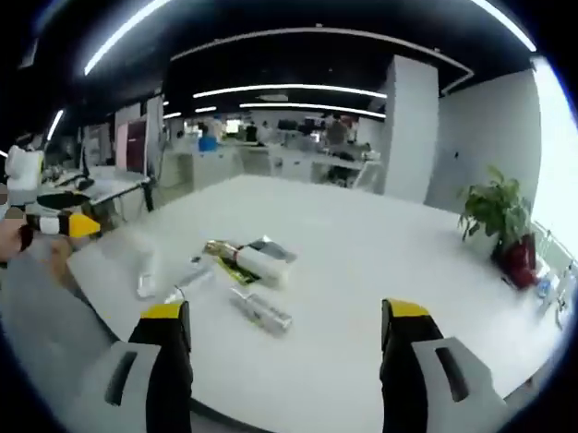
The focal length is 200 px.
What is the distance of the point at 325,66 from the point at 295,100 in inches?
55.53

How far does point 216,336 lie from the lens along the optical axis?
0.249 meters

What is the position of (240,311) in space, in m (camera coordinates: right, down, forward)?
(-0.083, 0.165, 0.305)

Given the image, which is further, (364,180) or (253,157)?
(253,157)

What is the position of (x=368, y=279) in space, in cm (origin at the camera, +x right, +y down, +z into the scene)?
(18.3, 14.3, 40.7)

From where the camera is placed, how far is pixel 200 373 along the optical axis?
18.3cm

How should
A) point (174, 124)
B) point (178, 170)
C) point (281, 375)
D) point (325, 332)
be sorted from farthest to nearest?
point (174, 124)
point (178, 170)
point (325, 332)
point (281, 375)

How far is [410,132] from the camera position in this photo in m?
2.200

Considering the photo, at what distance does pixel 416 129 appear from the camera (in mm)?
2153

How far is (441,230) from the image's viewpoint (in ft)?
2.289

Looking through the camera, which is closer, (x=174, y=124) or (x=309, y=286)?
(x=309, y=286)

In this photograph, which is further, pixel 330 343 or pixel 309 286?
pixel 309 286

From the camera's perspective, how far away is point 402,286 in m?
0.380

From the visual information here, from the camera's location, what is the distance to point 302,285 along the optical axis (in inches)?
15.09

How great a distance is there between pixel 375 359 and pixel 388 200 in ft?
3.234

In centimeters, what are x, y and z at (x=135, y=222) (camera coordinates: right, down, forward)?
(-56.5, 2.0, 56.0)

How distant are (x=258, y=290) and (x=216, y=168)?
281.2 cm

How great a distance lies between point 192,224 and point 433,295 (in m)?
0.718

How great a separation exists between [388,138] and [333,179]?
117.8 cm

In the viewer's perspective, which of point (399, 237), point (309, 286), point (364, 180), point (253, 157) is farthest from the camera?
point (253, 157)

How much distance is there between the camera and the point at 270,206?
0.792m

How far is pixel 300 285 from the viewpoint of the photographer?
1.256 ft

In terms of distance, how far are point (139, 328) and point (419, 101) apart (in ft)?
10.544
